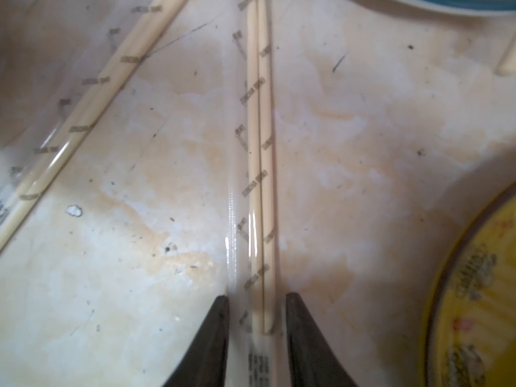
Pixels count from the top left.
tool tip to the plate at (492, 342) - 98mm
